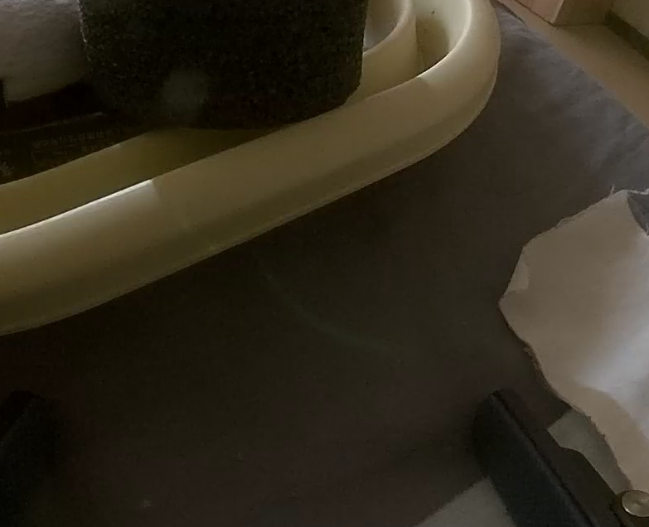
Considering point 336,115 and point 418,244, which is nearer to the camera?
point 336,115

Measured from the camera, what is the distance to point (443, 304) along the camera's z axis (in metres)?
0.16

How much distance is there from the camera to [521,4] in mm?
1411

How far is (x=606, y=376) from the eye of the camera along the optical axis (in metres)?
0.15

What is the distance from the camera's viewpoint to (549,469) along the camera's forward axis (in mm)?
93

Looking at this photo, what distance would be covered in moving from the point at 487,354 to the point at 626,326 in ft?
0.20

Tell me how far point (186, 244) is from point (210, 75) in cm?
3.3

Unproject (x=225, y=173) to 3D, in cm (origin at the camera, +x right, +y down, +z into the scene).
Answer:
(-1.8, -1.6, 8.9)

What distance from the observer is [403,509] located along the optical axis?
4.74 inches

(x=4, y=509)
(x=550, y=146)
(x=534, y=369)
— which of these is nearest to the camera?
(x=4, y=509)

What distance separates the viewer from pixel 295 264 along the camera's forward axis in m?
0.16

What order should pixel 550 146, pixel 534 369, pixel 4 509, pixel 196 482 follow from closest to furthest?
pixel 4 509 → pixel 196 482 → pixel 534 369 → pixel 550 146

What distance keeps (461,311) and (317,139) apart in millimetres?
84

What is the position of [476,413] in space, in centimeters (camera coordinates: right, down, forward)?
(4.5, 4.3, 13.9)

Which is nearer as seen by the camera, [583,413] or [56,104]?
[56,104]

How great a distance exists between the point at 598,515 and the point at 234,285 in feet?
0.37

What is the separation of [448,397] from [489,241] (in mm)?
62

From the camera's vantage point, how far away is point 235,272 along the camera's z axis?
0.495 feet

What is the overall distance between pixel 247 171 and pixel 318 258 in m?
0.07

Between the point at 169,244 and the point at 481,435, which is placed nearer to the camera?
the point at 169,244

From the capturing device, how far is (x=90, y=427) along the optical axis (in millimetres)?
117

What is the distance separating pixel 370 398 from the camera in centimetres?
13.7

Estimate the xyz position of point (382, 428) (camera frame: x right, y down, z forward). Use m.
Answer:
(0.016, 0.045, 0.132)
